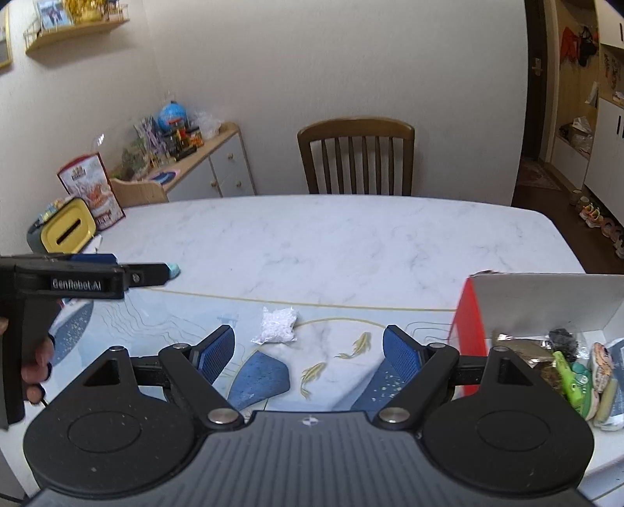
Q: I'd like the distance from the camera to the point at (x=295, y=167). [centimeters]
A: 129.3 cm
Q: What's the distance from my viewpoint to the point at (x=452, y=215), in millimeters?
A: 512 mm
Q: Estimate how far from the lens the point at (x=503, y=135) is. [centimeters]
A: 97.2 cm
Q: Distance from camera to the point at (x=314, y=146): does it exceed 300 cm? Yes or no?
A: no
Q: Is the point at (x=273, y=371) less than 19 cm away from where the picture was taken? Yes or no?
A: no
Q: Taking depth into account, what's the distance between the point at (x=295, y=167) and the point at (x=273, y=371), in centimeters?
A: 111.0 cm
